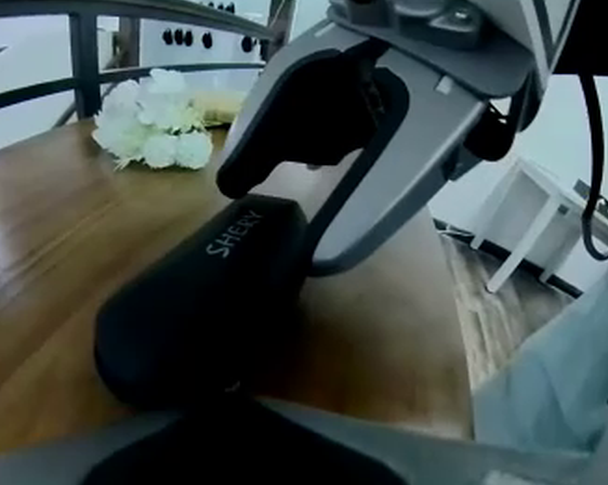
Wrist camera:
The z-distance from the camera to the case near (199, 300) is 10.5 centimeters.
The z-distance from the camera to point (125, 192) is 23.7 centimeters.
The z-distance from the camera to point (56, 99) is 141.9 centimeters.
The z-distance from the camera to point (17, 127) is 115.7 centimeters.
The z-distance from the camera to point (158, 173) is 28.3 centimeters.
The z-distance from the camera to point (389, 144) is 10.9 centimeters.
